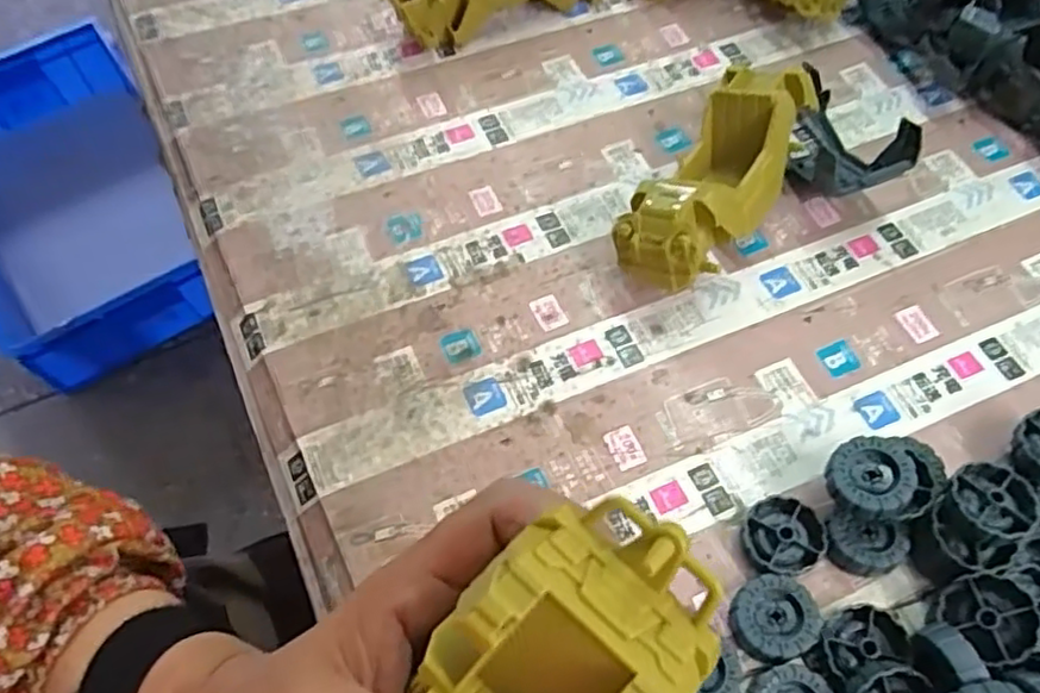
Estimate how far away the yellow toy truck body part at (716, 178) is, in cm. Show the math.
Endpoints: (805, 67), (642, 282)
Physical size ≈ 15.7 cm
Apparent size = √((805 − 642)² + (282 − 67)²) = 270 px
Focal length ≈ 750 px
Distance = focal length × physical size ÷ apparent size = 750 × 15.7 ÷ 270 = 43.6 cm
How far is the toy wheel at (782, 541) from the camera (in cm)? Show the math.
Endpoints: (738, 536), (825, 536)
Physical size ≈ 4.2 cm
Apparent size = 825 − 738 = 87 px
Distance = focal length × physical size ÷ apparent size = 750 × 4.2 ÷ 87 = 36.2 cm
